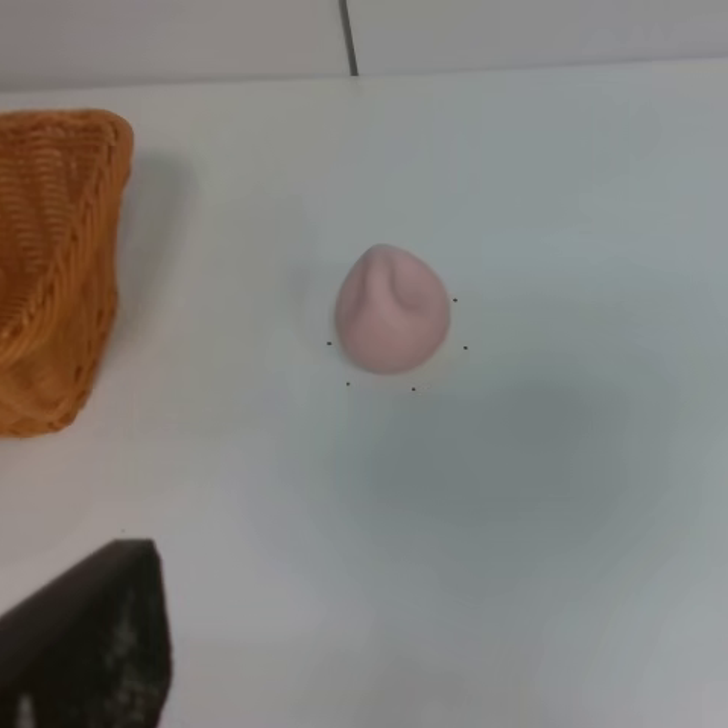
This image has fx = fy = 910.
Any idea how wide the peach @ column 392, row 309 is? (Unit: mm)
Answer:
62
